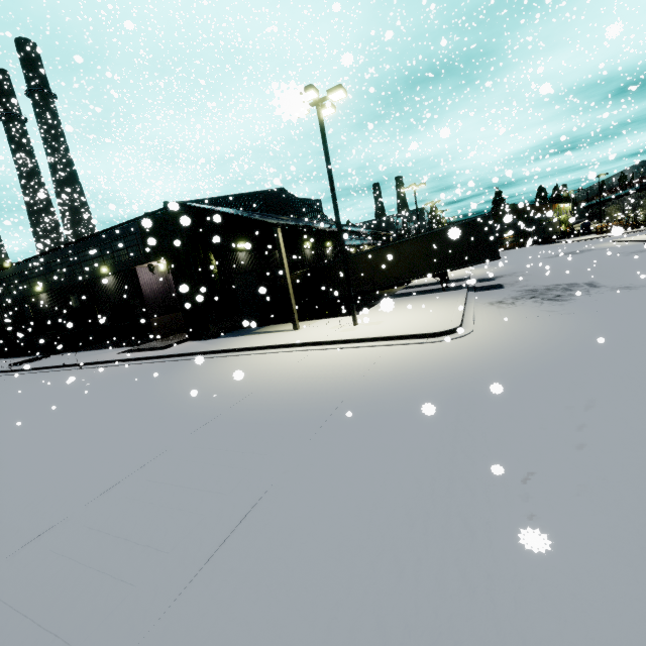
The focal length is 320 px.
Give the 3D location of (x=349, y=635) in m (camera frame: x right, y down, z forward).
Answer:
(0.23, 2.64, 2.73)

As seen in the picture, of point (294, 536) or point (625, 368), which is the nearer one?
point (294, 536)

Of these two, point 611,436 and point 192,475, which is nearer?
point 611,436

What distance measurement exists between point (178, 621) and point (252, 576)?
2.45 ft

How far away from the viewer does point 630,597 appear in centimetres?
263

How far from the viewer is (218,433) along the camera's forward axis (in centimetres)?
705

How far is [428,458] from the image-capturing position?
486 cm

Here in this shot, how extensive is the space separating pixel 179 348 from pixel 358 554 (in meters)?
16.7

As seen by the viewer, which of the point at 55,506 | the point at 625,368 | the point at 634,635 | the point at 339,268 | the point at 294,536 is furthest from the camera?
the point at 339,268

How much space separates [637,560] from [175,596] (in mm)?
4455

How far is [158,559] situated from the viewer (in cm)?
390

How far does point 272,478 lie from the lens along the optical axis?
16.6 ft

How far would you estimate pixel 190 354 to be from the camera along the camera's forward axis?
16094 mm

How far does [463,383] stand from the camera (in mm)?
7293

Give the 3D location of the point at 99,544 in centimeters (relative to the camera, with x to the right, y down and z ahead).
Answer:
(-301, 298, 435)

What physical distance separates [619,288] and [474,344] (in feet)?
30.7

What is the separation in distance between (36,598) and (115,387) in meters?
10.6

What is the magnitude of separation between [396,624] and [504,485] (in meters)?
2.19

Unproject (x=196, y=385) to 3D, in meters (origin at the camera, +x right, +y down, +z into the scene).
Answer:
(-4.35, 2.13, 11.10)

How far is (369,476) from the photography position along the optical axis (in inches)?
184

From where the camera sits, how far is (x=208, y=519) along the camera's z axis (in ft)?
14.6

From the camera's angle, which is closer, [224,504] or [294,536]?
[294,536]

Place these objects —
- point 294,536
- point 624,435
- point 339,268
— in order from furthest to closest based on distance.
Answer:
1. point 339,268
2. point 624,435
3. point 294,536
